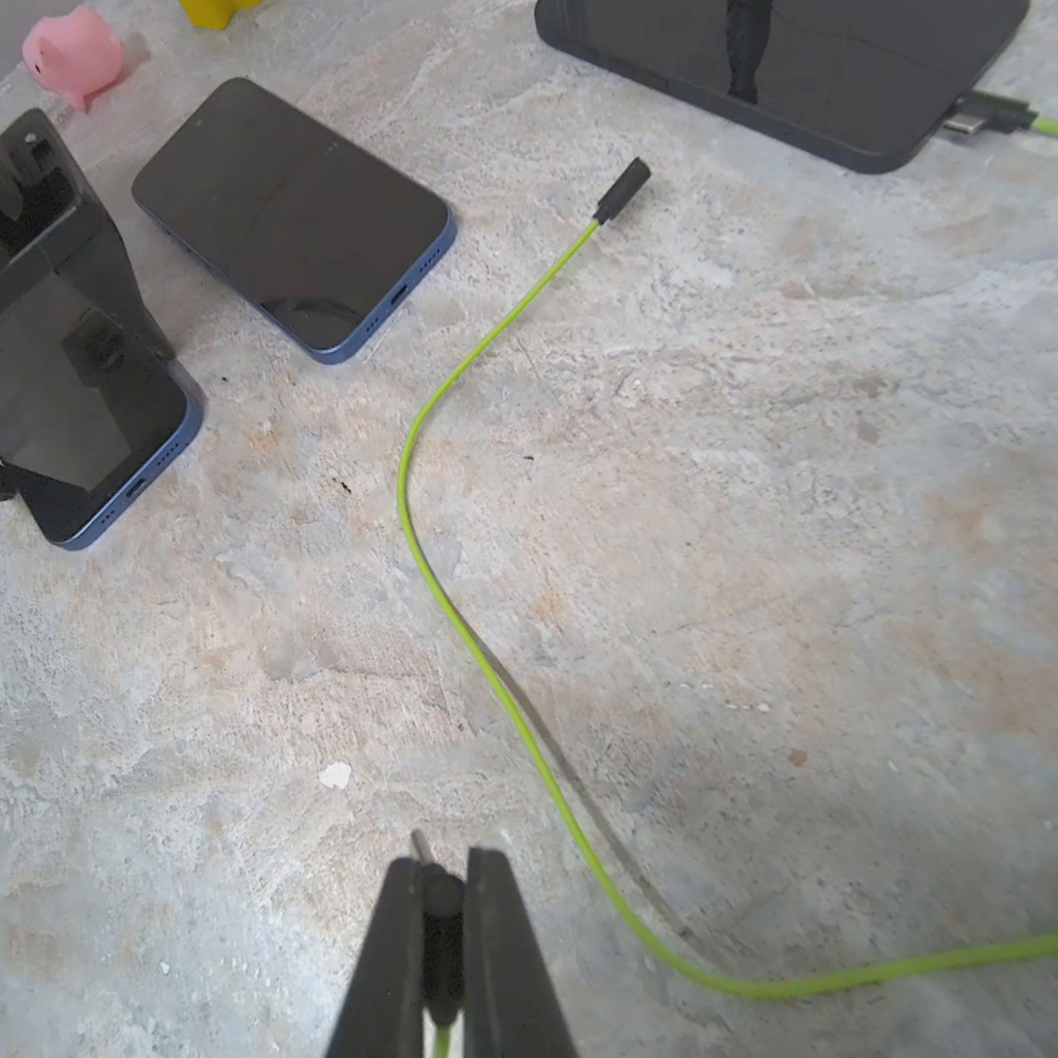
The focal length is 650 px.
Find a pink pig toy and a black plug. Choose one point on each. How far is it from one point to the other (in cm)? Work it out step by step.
Pink pig toy: pixel (74, 47), depth ~ 32.3 cm
Black plug: pixel (638, 172), depth ~ 20.4 cm
Gap in the image plane ~ 26.9 cm
Depth gap = 32.3 - 20.4 = 11.9 cm
Total distance = sqrt(gap in the image plane**2 + depth gap**2) = sqrt(26.9**2 + 11.9**2) = 29.4 cm
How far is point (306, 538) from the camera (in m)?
0.21
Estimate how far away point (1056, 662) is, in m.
0.14
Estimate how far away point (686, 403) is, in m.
0.19
